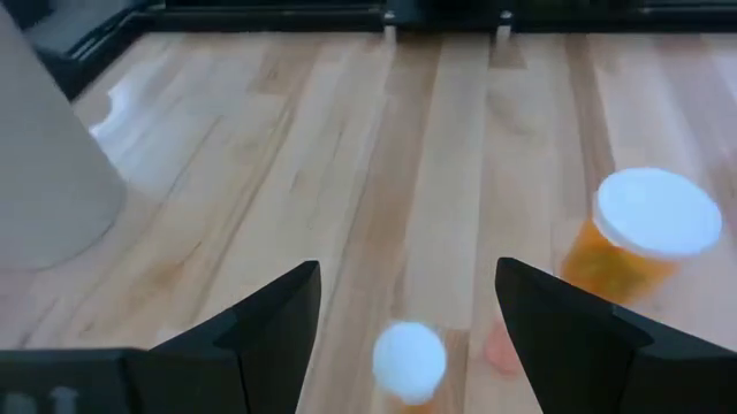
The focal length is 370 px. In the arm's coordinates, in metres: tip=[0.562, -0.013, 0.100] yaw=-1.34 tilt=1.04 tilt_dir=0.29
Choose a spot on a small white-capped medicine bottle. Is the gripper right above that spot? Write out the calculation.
Small white-capped medicine bottle: pixel (410, 361)
Going straight down, the gripper lands at: (410, 333)
Gap right in the image ≈ 0.000 m
Gap up in the image ≈ -0.010 m
Image right, in the arm's axes = (cos(yaw), sin(yaw)) = (cos(-1.34), sin(-1.34)) = (0.229, -0.973)
Image up, in the arm's axes = (-sin(yaw), cos(yaw)) = (0.973, 0.229)
Move = gap right × image right + gap up × image up = 0.000 × (0.229, -0.973) + (-0.010) × (0.973, 0.229) = (-0.010, -0.002) m
Goal = tip + move = (0.562, -0.013) + (-0.010, -0.002) = (0.552, -0.015) m
Distance to move = √((-0.010)² + (-0.002)²) = 0.010 m
Lined up (within 0.02 m)? 0.010 < 0.02, so yes
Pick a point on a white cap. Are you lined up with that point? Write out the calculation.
White cap: pixel (648, 228)
Going straight down, the gripper lands at: (410, 333)
Gap right in the image ≈ 0.104 m
Gap up in the image ≈ 0.039 m
Image right, in the arm's axes = (cos(yaw), sin(yaw)) = (cos(-1.34), sin(-1.34)) = (0.229, -0.973)
Image up, in the arm's axes = (-sin(yaw), cos(yaw)) = (0.973, 0.229)
Move = gap right × image right + gap up × image up = 0.104 × (0.229, -0.973) + 0.039 × (0.973, 0.229) = (0.062, -0.092) m
Goal = tip + move = (0.562, -0.013) + (0.062, -0.092) = (0.624, -0.105) m
Distance to move = √(0.062² + (-0.092)²) = 0.111 m
Lined up (within 0.02 m)? 0.111 ≥ 0.02, so no
